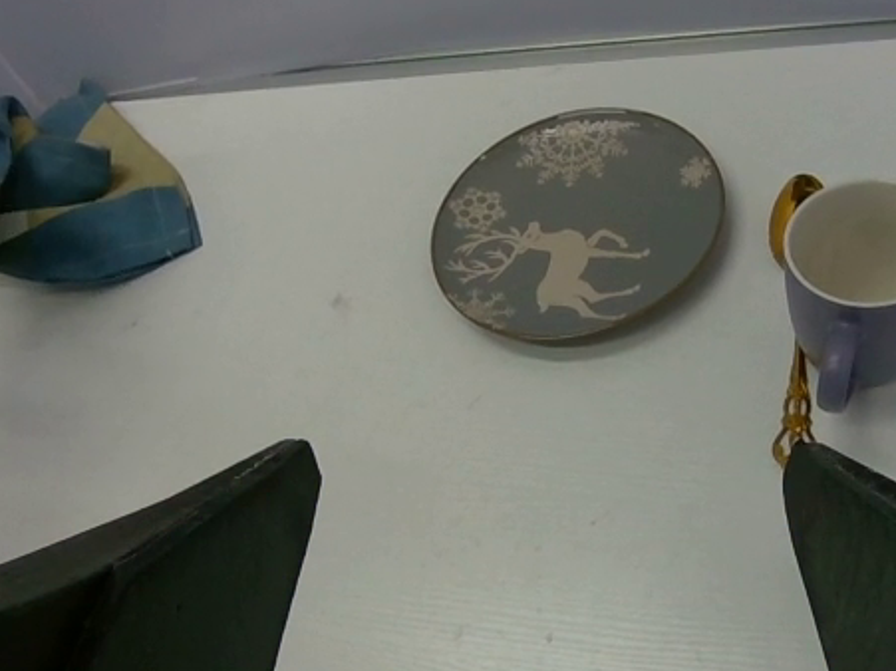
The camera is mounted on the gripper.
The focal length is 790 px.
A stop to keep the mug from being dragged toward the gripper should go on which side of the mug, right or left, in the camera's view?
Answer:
left
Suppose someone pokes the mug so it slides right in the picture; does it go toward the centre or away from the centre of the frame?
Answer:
away from the centre
